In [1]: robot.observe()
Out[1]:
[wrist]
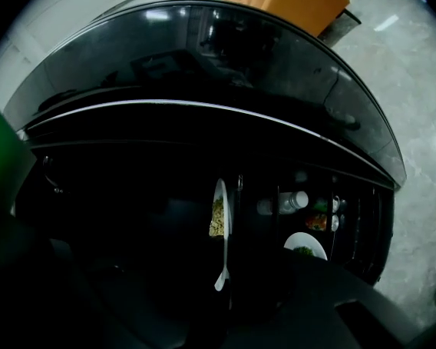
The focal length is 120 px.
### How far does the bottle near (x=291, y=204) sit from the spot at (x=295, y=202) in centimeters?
1.4

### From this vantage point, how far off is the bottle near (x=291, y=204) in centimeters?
22.8

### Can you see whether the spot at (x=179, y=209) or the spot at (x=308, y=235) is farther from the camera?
spot at (x=179, y=209)

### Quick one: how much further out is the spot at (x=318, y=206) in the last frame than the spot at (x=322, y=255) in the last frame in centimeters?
16.1

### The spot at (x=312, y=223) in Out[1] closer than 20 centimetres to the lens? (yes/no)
No.

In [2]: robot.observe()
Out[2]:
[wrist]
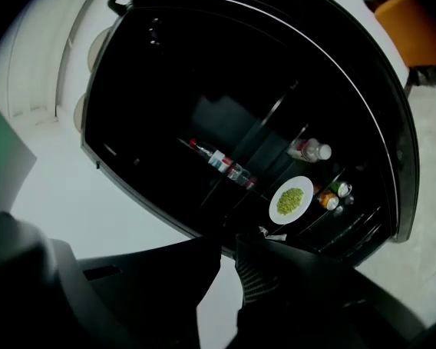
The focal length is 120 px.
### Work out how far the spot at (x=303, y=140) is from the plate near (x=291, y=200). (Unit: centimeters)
19.0

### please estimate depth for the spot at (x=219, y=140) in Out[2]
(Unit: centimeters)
44.7

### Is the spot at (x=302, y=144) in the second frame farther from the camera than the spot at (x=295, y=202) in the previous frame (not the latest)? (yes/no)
Yes.

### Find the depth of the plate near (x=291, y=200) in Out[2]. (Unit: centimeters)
27.9

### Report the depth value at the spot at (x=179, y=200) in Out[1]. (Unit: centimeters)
36.0

